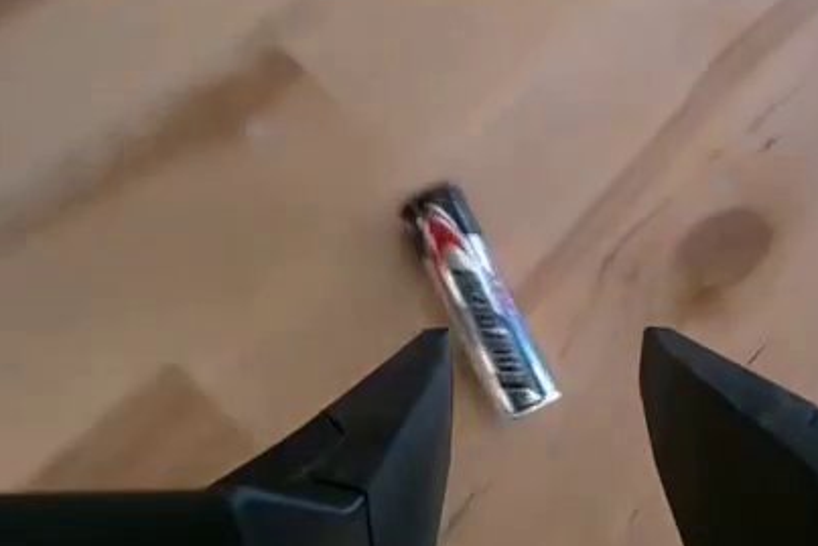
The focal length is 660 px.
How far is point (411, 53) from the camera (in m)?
0.16
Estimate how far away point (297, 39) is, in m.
0.16
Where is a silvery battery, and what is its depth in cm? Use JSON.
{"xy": [482, 301], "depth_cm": 13.3}
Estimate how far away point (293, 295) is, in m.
0.13
